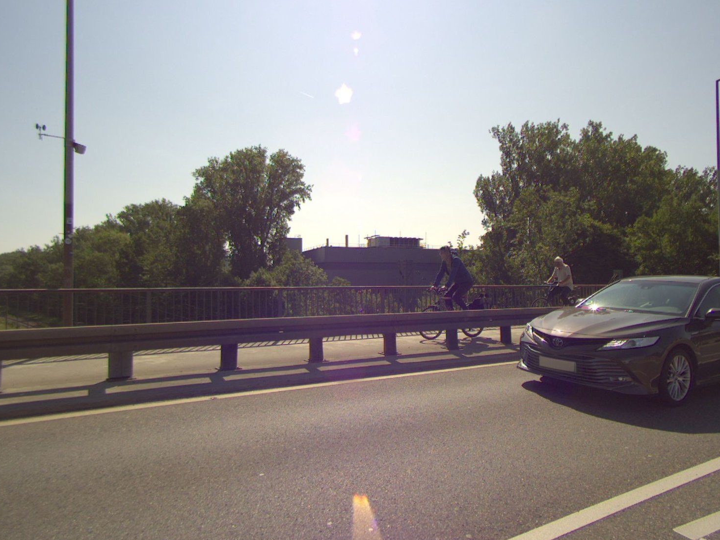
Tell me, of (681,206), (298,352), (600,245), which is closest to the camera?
(298,352)

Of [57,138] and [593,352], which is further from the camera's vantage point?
[57,138]

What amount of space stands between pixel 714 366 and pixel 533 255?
4659cm

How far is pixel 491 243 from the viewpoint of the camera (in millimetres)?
50467

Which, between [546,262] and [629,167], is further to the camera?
[629,167]

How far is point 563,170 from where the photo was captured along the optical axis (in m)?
66.0

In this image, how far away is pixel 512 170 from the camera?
7615 cm

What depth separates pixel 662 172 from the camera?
228ft

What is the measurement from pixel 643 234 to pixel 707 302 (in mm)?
48603

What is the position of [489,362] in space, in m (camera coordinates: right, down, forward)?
(2.09, 1.43, 7.82)

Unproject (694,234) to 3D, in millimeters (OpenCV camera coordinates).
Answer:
(32361, -3316, 46716)

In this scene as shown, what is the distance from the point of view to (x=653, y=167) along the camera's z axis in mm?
69529

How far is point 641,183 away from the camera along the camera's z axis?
67471mm

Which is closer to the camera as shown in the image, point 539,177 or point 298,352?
point 298,352

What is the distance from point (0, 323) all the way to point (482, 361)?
7601 mm

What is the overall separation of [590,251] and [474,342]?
46.7 metres

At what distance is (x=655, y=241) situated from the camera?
49.2m

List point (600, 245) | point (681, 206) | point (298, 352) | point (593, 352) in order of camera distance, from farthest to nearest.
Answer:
1. point (600, 245)
2. point (681, 206)
3. point (298, 352)
4. point (593, 352)

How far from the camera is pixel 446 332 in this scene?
28.1 ft

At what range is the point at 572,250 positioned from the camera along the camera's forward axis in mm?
61804

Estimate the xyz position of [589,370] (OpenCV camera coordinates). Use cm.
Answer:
(295, 124, 622)

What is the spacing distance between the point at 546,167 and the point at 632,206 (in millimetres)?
14763

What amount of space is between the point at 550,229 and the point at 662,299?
41059 millimetres
